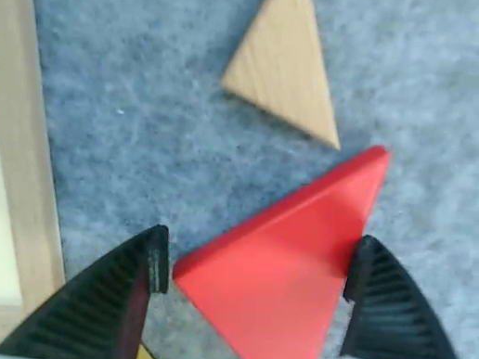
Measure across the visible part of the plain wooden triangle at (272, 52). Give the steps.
Actual span ≈ 2.1 cm
Edge pixels: (229, 61), (319, 44)
Span in pixels = √((319 - 229)² + (61 - 44)²) = 92 px
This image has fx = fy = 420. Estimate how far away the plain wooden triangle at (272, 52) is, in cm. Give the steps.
Distance = focal length × actual span / span in pixels = 420 × 2.1 / 92 = 9.6 cm
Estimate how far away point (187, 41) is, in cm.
10.7
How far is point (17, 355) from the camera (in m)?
0.074
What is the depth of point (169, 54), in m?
0.108
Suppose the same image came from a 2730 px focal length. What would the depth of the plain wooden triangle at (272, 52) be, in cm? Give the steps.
Distance = focal length × actual span / span in pixels = 2730 × 2.1 / 92 = 62.3 cm
